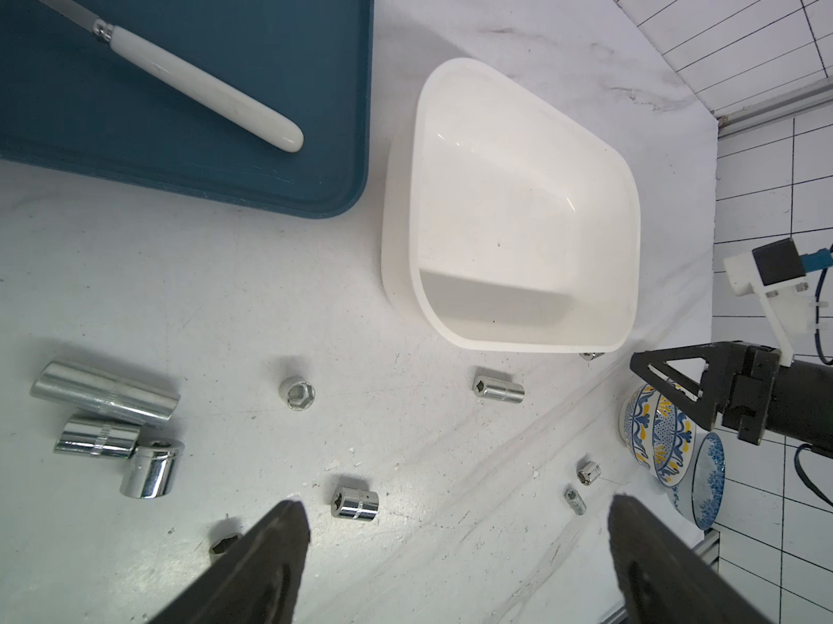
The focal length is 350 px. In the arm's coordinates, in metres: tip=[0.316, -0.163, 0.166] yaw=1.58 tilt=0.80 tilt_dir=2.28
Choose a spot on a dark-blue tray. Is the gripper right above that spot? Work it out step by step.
Dark-blue tray: at (36, 96)
Going straight down, the gripper lands at: (299, 410)
Offset right in the image ~ -0.102 m
Offset up in the image ~ 0.137 m
Image right, in the arm's axes = (cos(yaw), sin(yaw)) = (cos(1.58), sin(1.58)) = (-0.009, 1.000)
Image up, in the arm's axes = (-sin(yaw), cos(yaw)) = (-1.000, -0.009)
Move = offset right * image right + offset up * image up = -0.102 * (-0.009, 1.000) + 0.137 * (-1.000, -0.009) = (-0.136, -0.103) m
New position = tip + move = (0.316, -0.163) + (-0.136, -0.103) = (0.180, -0.266) m
Length of the move = sqrt((-0.136)**2 + (-0.103)**2) = 0.171 m
Lined up (within 0.02 m)? 0.171 >= 0.02, so no
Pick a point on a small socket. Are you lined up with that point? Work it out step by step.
Small socket: at (588, 473)
Going straight down, the gripper lands at: (299, 410)
Offset right in the image ~ 0.319 m
Offset up in the image ~ -0.120 m
Image right, in the arm's axes = (cos(yaw), sin(yaw)) = (cos(1.58), sin(1.58)) = (-0.009, 1.000)
Image up, in the arm's axes = (-sin(yaw), cos(yaw)) = (-1.000, -0.009)
Move = offset right * image right + offset up * image up = 0.319 * (-0.009, 1.000) + (-0.120) * (-1.000, -0.009) = (0.117, 0.320) m
New position = tip + move = (0.316, -0.163) + (0.117, 0.320) = (0.433, 0.157) m
Length of the move = sqrt(0.117**2 + 0.320**2) = 0.341 m
Lined up (within 0.02 m)? 0.341 >= 0.02, so no
